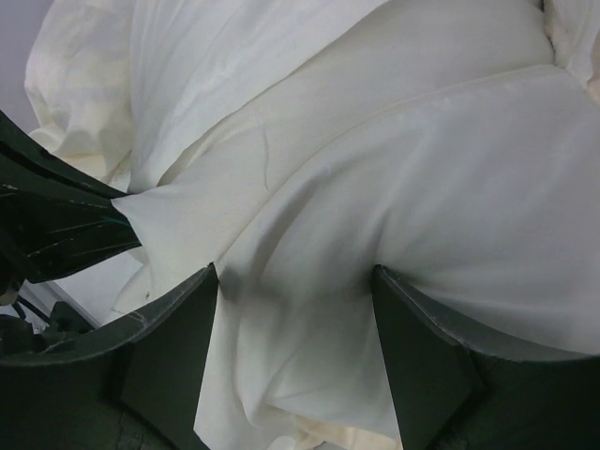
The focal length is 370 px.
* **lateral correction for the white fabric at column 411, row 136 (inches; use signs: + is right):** 1.7
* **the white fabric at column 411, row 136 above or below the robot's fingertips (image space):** above
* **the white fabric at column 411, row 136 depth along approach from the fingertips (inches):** 1.2
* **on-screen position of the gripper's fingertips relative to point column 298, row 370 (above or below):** above
